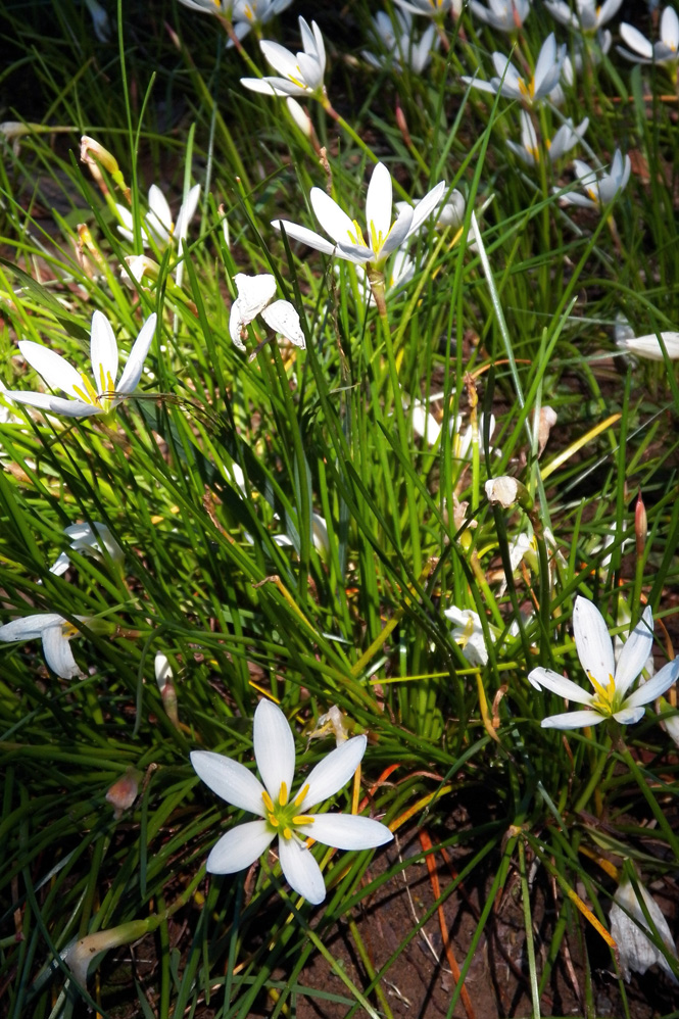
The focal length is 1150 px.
Q1. longest dimension the white petal @ (274, 747)
Use inches.
A1. 1.0 inches

Q2. How wide is the white petal @ (274, 747) from the gripper's point of view (inches)?
A2. 0.4 inches

Q3. What is the distance between the camera and the white petal @ (274, 747) (inches)?
A3. 11.2 inches

